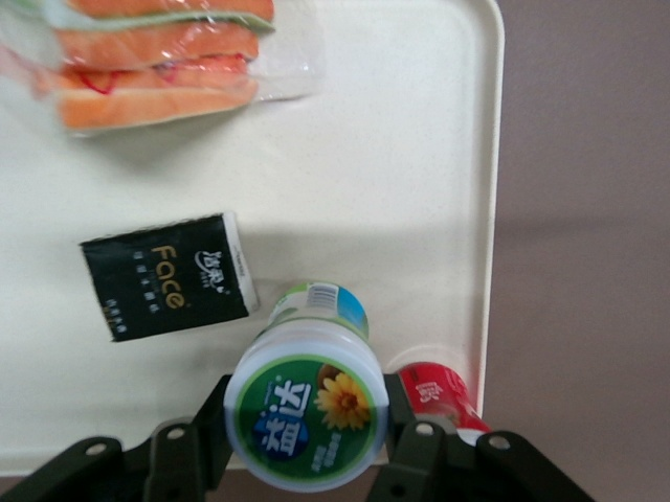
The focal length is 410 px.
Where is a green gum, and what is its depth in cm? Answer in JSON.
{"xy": [308, 419], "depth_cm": 12.8}
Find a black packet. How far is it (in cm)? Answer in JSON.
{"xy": [169, 275], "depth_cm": 19.5}
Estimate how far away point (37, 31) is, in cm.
11.0
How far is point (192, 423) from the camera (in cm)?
11.1
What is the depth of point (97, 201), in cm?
21.7
